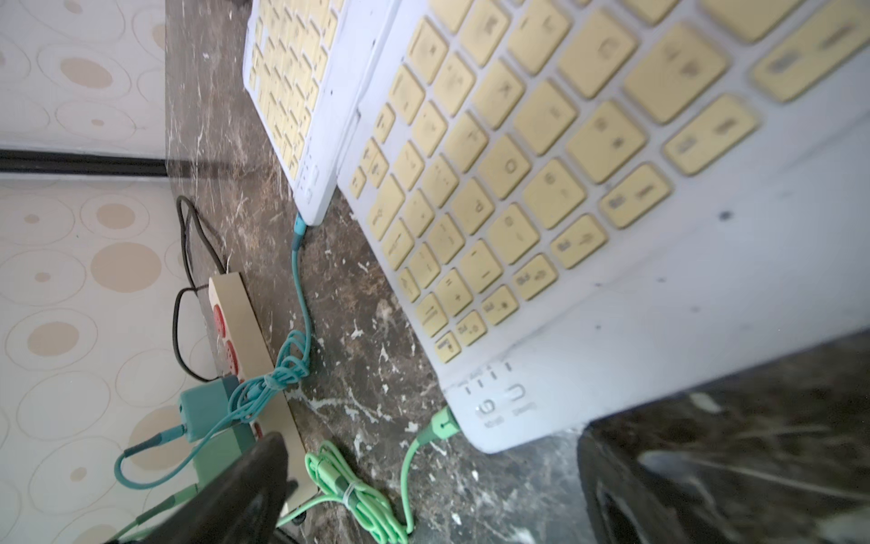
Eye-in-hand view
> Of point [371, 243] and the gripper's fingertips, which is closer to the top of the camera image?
point [371, 243]
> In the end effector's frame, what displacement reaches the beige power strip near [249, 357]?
19.7 cm left, 13.2 cm down and 18.4 cm forward
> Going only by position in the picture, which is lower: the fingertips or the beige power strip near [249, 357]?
the fingertips
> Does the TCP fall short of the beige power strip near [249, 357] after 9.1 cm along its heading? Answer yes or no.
yes
